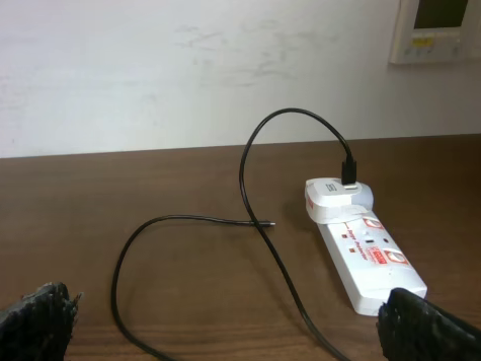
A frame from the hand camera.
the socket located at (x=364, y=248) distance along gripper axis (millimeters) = 197
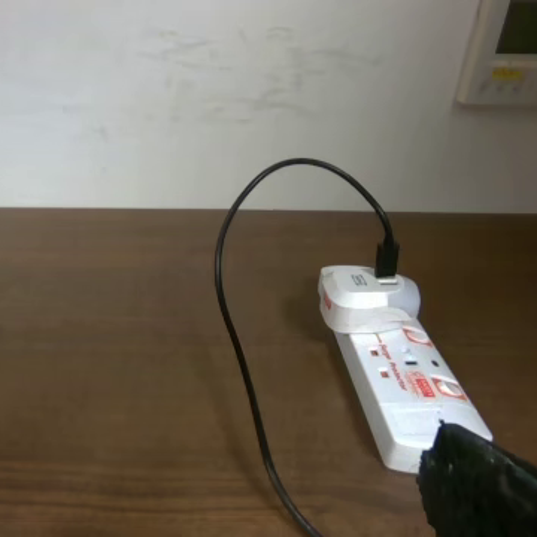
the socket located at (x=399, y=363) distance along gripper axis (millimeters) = 205
